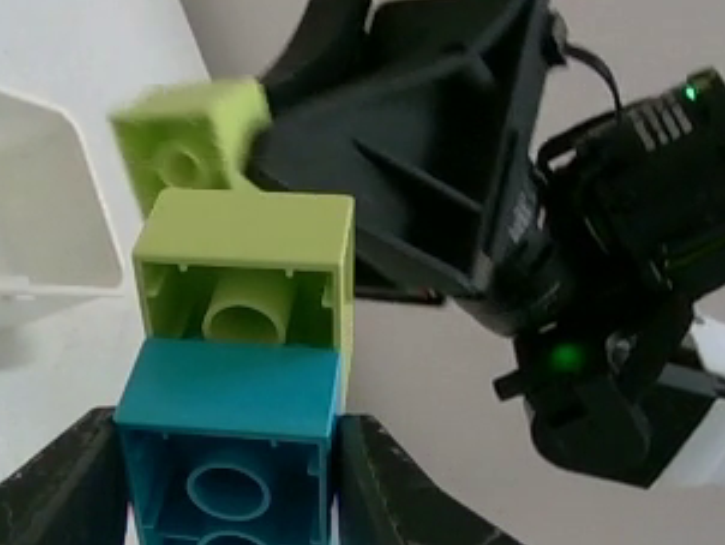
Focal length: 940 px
### Estimate, in the real 3D scene, the distance from the surface at (514, 236) to the surface at (627, 42). Use m. No need to be exact. Format: JSON
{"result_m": 0.53}

### Let me know the depth of the surface at (490, 111). Use m. No need to be exact. Format: JSON
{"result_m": 0.27}

### the depth at the surface at (102, 42) (m)? No need to be exact. Format: JSON
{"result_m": 0.66}

### How do the surface at (675, 116) and the surface at (646, 402) compare, which is closer to the camera? Format: JSON
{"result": "surface at (675, 116)"}

### I'd like to know which is nearer the camera: the surface at (627, 42) or the surface at (514, 236). Format: JSON
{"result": "surface at (514, 236)"}

### Depth of the surface at (394, 462) from the viewer (m)? No need to be exact. Format: JSON
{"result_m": 0.12}

